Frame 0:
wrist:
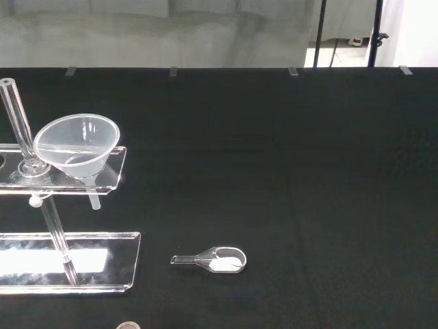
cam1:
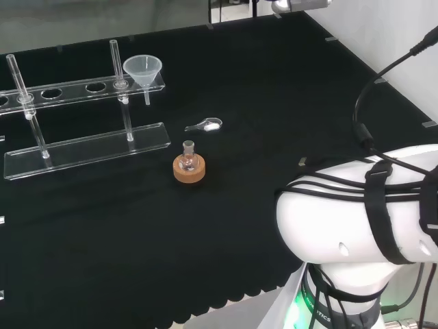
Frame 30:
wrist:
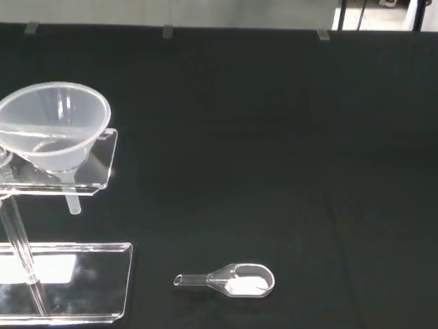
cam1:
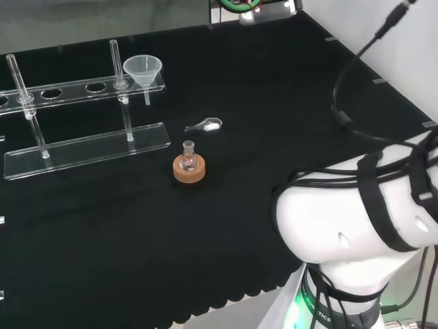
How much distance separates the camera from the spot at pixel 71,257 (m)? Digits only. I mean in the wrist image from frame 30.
0.567
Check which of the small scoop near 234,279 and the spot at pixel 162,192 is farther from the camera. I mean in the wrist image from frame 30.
spot at pixel 162,192
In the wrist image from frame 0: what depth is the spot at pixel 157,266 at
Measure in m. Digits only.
0.591
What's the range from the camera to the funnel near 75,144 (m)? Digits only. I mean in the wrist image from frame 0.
0.486
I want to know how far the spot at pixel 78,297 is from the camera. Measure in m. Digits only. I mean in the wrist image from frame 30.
0.529
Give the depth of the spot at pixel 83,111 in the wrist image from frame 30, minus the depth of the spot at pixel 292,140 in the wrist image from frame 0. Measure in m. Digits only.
-0.398
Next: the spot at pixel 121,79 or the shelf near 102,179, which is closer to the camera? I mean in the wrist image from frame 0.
shelf near 102,179
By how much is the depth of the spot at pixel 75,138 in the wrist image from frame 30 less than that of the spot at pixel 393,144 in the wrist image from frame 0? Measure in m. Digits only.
0.402
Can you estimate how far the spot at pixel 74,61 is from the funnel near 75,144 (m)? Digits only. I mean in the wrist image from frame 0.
1.057
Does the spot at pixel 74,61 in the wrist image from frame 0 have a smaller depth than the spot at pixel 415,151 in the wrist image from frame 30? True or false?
false
